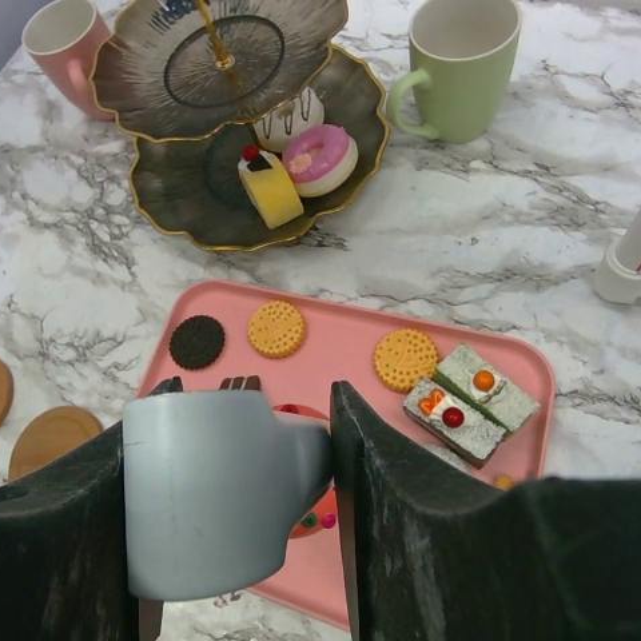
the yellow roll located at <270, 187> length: 7 cm
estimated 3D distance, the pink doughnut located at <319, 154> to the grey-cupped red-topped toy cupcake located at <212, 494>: 40 cm
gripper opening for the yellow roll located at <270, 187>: 4 cm
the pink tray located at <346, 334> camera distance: 42 cm
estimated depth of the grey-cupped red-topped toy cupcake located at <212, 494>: 8 cm
